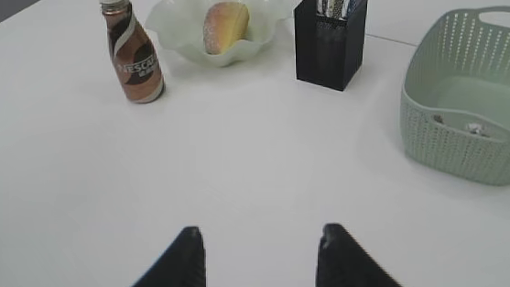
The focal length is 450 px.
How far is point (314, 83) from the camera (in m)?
0.629
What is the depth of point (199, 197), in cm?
50.8
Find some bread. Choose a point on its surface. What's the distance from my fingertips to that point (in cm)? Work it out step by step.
Where the fingertips would meet: at (258, 238), depth ≈ 12.1 cm
Bread: at (227, 18), depth ≈ 66.0 cm
Forward = object depth − fingertip depth = 66.0 − 12.1 = 53.9 cm
Right of the fingertips ≈ -5.0 cm
Down from the fingertips ≈ -20.8 cm
Distance = √(forward² + right² + down²) = √(53.9² + (-5.0)² + (-20.8)²) = 58.0 cm
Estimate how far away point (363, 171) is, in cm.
51.0
